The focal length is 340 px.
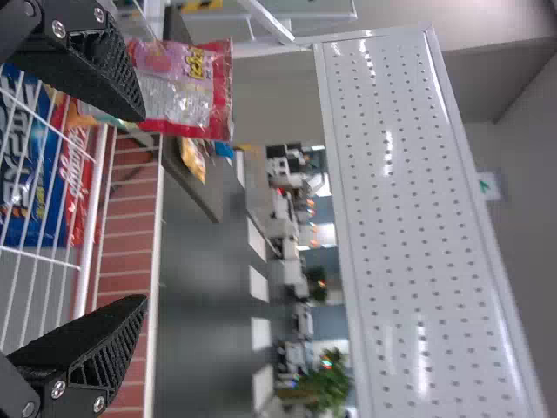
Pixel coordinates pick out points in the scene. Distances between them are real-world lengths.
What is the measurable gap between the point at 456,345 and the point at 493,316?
53mm

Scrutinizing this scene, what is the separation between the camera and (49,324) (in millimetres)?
406

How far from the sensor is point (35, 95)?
430 mm

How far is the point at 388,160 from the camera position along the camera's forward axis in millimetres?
455

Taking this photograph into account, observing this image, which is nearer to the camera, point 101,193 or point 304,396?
point 101,193

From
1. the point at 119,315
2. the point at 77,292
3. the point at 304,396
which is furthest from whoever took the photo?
the point at 304,396

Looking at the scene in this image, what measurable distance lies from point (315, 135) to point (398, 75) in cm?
201.4

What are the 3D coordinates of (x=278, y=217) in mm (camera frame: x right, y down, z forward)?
(-90, 215, 7186)

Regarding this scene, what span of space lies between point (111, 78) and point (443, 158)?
42.0 centimetres

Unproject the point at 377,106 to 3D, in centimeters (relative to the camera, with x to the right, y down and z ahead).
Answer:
(13.4, -14.2, 48.5)

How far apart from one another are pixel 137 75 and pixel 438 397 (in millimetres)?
533

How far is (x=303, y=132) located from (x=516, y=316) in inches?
85.78

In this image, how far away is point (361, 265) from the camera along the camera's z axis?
41.7 centimetres

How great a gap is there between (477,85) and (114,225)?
87.83 inches

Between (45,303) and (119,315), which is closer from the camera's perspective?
(119,315)

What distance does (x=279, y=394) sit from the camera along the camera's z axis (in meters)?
6.418

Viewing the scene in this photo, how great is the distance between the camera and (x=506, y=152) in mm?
2295

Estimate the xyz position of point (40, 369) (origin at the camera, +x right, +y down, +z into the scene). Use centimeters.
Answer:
(-7.6, 5.1, 10.7)

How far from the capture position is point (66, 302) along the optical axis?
432 millimetres

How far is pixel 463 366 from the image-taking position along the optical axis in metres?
0.365

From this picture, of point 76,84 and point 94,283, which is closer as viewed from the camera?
point 76,84

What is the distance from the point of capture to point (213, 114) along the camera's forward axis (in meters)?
0.492

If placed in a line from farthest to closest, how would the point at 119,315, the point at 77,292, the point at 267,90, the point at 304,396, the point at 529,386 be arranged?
the point at 304,396 > the point at 267,90 > the point at 77,292 > the point at 529,386 > the point at 119,315
